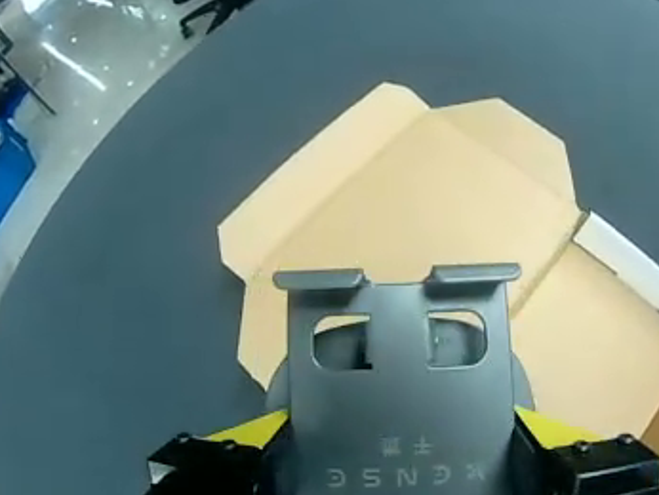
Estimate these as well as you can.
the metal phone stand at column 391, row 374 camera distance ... 10 cm.
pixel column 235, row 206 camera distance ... 34 cm.
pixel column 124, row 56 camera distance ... 180 cm.
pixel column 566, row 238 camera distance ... 23 cm.
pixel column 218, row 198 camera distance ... 35 cm.
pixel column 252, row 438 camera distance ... 9 cm.
